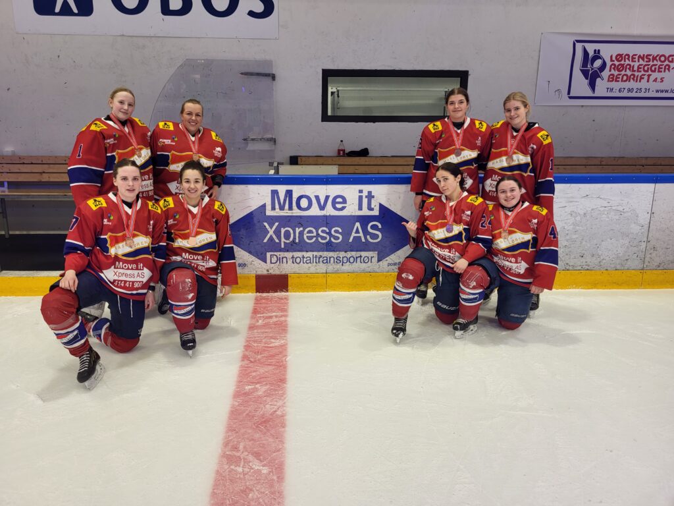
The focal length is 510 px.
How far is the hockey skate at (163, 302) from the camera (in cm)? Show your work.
Edge pixels: (162, 285), (162, 315)
True size ≈ 24.9 cm
Size in the image = 315 − 285 = 30 px
Depth = focal length × true size ÷ size in the image = 510 × 24.9 ÷ 30 = 423.3 cm
